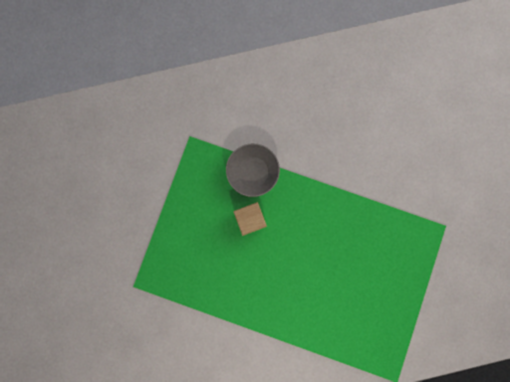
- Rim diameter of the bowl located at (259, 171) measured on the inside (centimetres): 9.0 cm
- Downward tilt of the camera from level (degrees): 85 degrees
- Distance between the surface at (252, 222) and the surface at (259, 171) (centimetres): 10.3 cm
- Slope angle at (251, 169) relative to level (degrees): 0 degrees
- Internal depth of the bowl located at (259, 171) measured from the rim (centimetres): 3.0 cm
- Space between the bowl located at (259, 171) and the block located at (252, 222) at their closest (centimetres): 1.1 cm
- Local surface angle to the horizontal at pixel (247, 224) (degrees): 0 degrees
